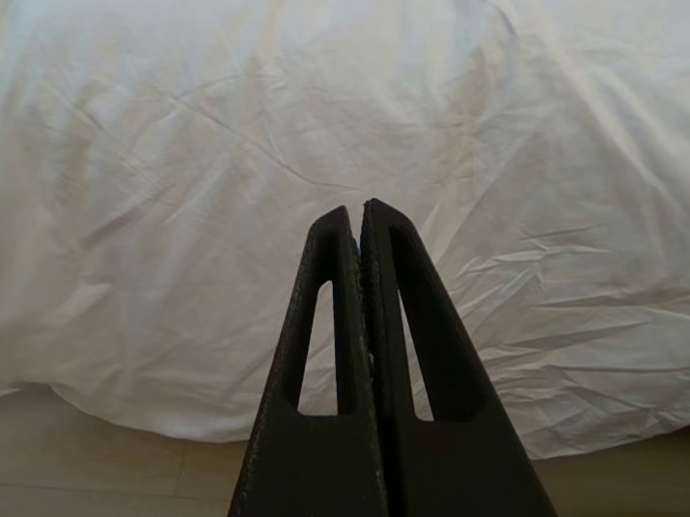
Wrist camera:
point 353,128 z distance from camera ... 43.1 centimeters
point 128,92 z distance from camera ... 43.4 centimeters
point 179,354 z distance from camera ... 51.5 centimeters
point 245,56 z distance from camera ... 42.9 centimeters
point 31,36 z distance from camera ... 43.3 centimeters
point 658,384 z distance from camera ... 50.1 centimeters
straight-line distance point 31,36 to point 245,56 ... 15.6 centimeters
